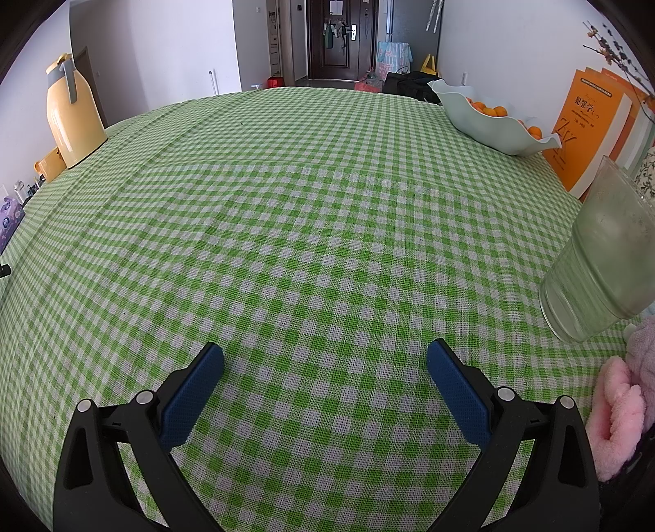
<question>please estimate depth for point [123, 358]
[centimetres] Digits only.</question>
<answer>10.1</answer>
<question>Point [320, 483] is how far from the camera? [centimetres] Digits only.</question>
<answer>7.4</answer>
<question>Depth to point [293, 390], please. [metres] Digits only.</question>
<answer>0.099</answer>
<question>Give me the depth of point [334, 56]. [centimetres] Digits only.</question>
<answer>301.5</answer>
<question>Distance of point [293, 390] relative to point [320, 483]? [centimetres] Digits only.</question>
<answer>4.4</answer>
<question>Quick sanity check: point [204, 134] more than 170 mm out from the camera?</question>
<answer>Yes.</answer>
